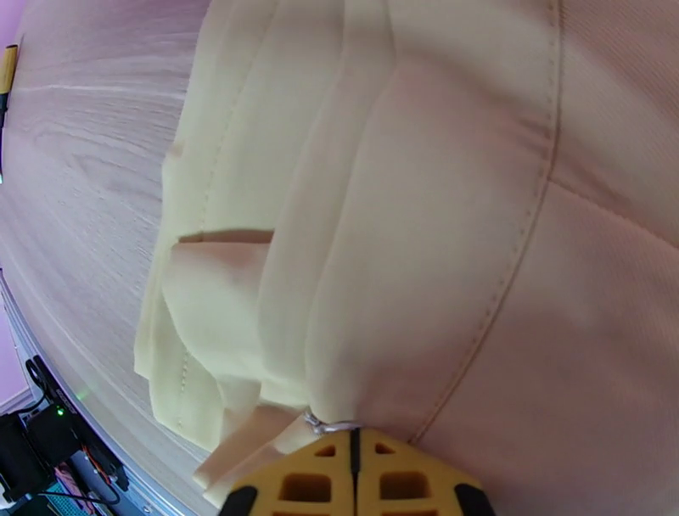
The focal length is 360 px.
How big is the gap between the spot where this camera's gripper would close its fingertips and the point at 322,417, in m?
0.013

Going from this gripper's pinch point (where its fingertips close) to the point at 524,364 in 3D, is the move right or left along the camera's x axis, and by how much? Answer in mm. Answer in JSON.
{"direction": "right", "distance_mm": 39}

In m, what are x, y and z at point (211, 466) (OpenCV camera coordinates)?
(-0.044, 0.062, 0.092)

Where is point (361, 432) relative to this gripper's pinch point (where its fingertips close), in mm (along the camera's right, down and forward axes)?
(0, -7, -5)

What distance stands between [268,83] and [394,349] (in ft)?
0.247

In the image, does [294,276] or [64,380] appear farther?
[64,380]

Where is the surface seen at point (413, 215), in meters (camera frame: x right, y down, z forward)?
(0.013, -0.011, 0.076)

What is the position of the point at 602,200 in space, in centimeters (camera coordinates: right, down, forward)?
(5.4, -1.5, 6.2)

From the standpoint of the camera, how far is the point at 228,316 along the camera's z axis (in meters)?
0.092

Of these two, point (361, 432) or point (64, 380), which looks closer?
point (361, 432)

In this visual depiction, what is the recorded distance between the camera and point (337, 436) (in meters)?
0.082

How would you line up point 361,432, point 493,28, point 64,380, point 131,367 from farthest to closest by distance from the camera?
point 64,380, point 131,367, point 361,432, point 493,28

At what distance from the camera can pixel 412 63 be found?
69mm

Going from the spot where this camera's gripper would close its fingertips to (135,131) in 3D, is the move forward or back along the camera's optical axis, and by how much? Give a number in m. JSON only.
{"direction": "forward", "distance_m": 0.021}

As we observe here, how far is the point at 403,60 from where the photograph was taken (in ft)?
0.229

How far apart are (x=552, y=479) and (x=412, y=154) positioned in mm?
98

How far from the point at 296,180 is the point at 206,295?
40mm

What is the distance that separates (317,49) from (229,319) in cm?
7.4

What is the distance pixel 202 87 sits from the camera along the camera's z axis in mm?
94

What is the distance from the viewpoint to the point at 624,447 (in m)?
0.070

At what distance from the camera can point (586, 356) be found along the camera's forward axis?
7.0 cm

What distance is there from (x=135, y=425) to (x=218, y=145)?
0.660 ft

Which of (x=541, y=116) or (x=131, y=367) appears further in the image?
(x=131, y=367)

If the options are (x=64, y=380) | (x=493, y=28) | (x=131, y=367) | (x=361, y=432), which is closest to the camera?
(x=493, y=28)

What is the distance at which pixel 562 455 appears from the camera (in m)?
0.076

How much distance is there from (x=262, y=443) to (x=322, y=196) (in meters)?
0.076

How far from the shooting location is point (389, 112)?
0.073 meters
